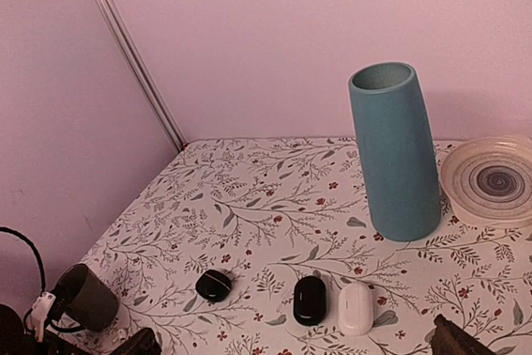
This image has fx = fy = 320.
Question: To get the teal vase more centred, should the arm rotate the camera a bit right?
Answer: yes

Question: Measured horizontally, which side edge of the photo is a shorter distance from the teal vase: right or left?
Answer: right

